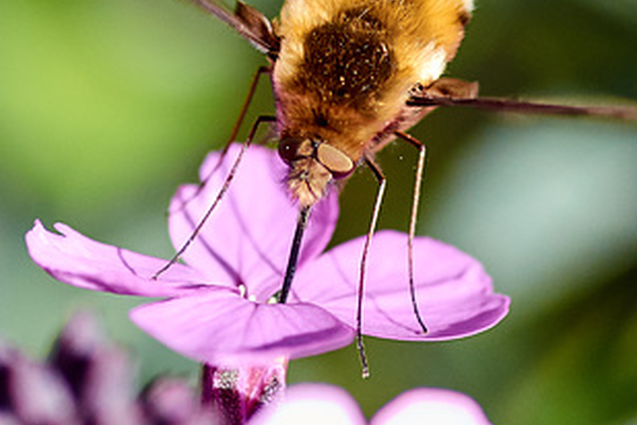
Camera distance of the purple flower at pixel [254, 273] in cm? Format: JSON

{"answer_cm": 7.9}

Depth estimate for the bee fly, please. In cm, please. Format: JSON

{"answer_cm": 7.5}

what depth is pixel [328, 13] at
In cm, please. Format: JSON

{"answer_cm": 7.8}

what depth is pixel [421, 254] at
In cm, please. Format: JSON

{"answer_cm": 7.7}

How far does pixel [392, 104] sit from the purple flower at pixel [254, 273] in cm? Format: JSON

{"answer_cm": 0.9}

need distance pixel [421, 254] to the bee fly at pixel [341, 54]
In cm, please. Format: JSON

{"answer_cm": 0.9}

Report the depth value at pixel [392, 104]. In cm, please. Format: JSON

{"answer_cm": 7.5}

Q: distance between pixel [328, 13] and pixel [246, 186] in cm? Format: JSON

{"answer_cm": 0.8}

